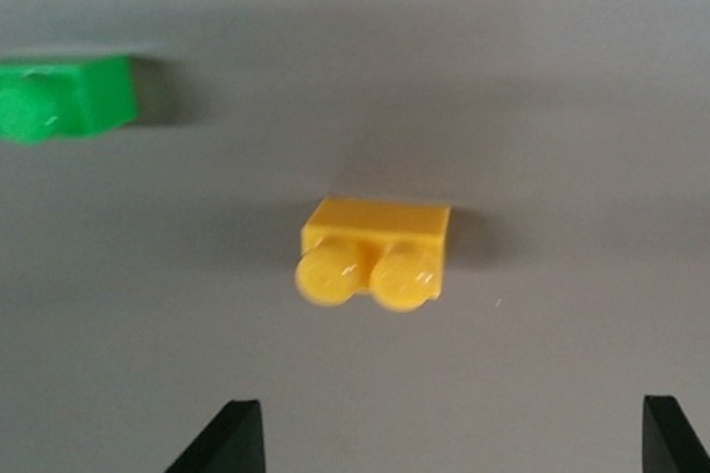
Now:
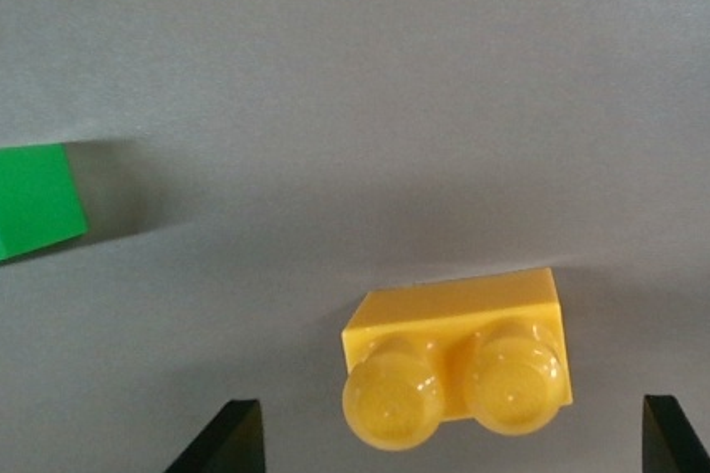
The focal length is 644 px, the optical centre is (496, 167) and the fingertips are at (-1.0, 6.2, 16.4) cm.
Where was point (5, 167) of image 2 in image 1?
[94, 74]
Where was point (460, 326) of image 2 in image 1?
[378, 238]
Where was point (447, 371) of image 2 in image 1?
[365, 262]
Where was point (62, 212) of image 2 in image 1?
[123, 104]
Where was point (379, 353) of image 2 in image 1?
[324, 245]
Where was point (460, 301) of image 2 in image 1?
[383, 220]
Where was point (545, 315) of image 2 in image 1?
[431, 242]
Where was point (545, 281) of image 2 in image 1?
[441, 217]
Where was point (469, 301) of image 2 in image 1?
[388, 221]
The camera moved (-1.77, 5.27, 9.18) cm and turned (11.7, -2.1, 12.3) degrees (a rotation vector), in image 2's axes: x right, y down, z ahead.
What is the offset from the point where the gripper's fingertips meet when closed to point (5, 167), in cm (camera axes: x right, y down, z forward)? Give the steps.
Match in image 1: (94, 74)
Lens distortion: small
With the camera's turn undone = (94, 74) rotated by (-11.7, 2.1, -12.3) degrees = (128, 290)
Parallax in x = 128 - 5 = 123 px
Pixels from centre = 128 - 496 = -368 px
Depth = (focal length * move right - pixels from centre * move ahead) / parallax = (644 * (-1.77) - (-368) * 9.18) / 123 = (-1139.88 - (-3378.24)) / 123 = 2238.36 / 123 = 18.2 cm
Right of the camera: about -14.1 cm
Down from the camera: about 0.0 cm
Offset = (right, down, depth) - fingertips = (-14.1, 0.0, 18.2) - (-1.0, 6.2, 16.4) = (-13.1, -6.2, 1.8) cm
Is that point where the fingertips would close? no
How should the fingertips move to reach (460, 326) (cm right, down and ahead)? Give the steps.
Match in image 1: (378, 238)
Lens distortion: small
With the camera's turn undone = (378, 238) rotated by (-11.7, 2.1, -12.3) degrees = (430, 397)
Parallax in y = 397 - 326 = 71 px
Pixels from centre = 397 - 167 = 230 px
Depth = (focal length * move down - pixels from centre * move ahead) / parallax = (644 * 5.27 - 230 * 9.18) / 71 = (3393.88 - 2111.4) / 71 = 1282.48 / 71 = 18.1 cm
Right of the camera = (x - centre x) * depth / focal length = (460 - 496) * 18.1 / 644 = -1.0 cm
Down from the camera = (y - centre y) * depth / focal length = (326 - 167) * 18.1 / 644 = 4.5 cm
Offset = (right, down, depth) - fingertips = (-1.0, 4.5, 18.1) - (-1.0, 6.2, 16.4) = (0.0, -1.7, 1.7) cm
Is that point where the fingertips would close? no
